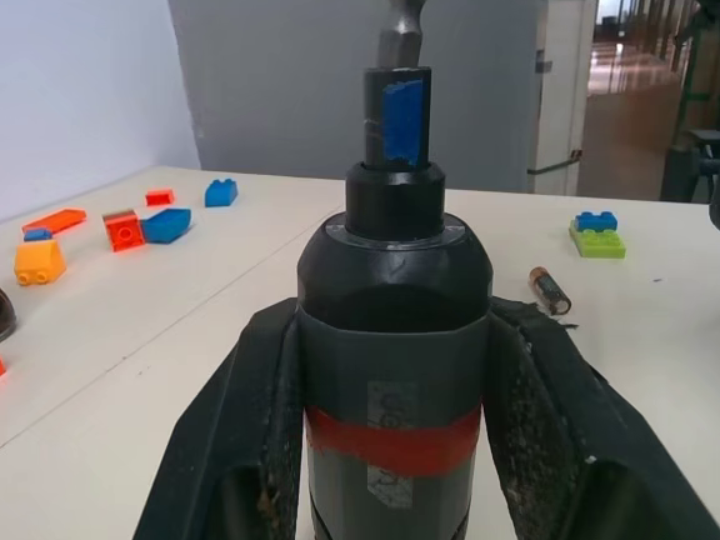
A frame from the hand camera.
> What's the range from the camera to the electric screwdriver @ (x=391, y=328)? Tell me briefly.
73 millimetres from the camera.
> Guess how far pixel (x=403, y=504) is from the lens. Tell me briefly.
Roughly 84 millimetres.
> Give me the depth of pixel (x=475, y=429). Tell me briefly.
About 88 millimetres.
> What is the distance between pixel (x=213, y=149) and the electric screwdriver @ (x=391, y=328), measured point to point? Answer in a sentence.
The distance is about 895 millimetres.
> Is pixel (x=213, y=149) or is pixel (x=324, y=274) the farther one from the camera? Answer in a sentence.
Pixel (x=213, y=149) is the more distant one.
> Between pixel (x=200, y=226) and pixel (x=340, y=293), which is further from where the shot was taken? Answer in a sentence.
The farther one is pixel (x=200, y=226).
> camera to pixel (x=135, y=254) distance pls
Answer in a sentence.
I'd estimate 480 millimetres.
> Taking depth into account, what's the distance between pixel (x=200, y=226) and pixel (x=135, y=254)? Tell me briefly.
Straight line: 81 millimetres.
